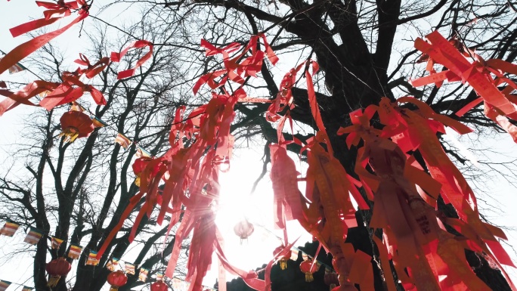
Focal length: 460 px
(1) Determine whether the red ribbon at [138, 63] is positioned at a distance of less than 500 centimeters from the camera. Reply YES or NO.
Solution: YES.
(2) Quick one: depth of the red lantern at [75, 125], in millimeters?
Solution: Roughly 4239 millimeters.
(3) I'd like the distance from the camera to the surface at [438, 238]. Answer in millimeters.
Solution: It's 1954 millimeters away.
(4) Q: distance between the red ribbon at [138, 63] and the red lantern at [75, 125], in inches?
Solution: Straight line: 56.2 inches.
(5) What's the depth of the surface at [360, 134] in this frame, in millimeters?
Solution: That's 2287 millimeters.
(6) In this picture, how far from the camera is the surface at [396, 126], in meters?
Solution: Close to 2.352 meters.
